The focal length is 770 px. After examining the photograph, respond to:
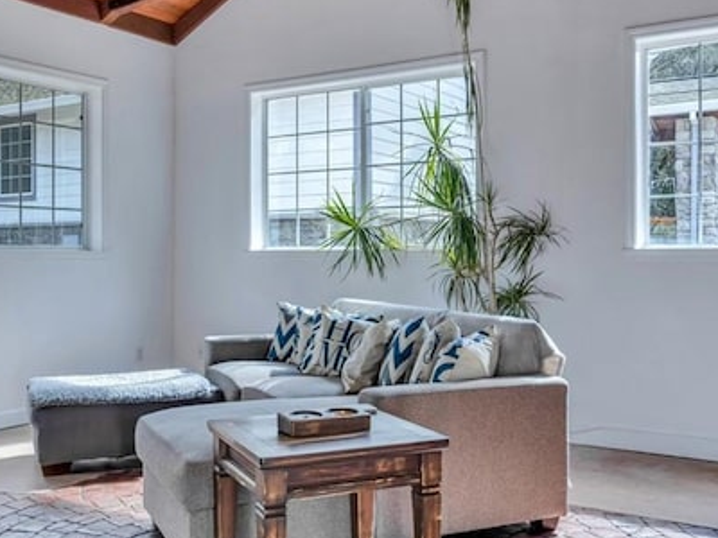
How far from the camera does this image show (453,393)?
9.49ft

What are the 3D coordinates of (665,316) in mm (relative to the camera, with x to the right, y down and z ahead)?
(1677, 261, 4439)

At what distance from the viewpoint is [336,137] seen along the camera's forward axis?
18.2ft

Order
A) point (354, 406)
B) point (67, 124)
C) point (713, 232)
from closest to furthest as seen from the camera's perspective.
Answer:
point (354, 406)
point (713, 232)
point (67, 124)

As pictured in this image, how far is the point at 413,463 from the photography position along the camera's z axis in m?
2.27

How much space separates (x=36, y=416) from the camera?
12.2 feet

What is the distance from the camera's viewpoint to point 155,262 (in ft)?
19.3

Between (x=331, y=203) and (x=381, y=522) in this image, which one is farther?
(x=331, y=203)

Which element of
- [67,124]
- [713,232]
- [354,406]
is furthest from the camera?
[67,124]

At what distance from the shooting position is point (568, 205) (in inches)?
184

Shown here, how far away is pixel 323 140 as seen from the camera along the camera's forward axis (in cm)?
560

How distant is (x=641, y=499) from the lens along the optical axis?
361cm

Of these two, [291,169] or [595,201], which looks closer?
[595,201]

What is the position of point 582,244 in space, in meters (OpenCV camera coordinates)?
(1.29, -0.14, 4.63)

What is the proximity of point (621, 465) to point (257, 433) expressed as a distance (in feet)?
8.49

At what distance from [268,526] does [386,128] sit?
3706 mm

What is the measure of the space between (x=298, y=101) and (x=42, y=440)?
10.2 feet

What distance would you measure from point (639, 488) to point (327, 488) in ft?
7.20

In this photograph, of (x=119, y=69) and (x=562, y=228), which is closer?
(x=562, y=228)

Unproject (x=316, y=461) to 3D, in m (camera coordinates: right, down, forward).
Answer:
(-0.12, 0.52, 2.10)

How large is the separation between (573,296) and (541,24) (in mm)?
1629

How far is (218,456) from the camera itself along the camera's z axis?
242cm

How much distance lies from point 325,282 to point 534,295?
1463 millimetres
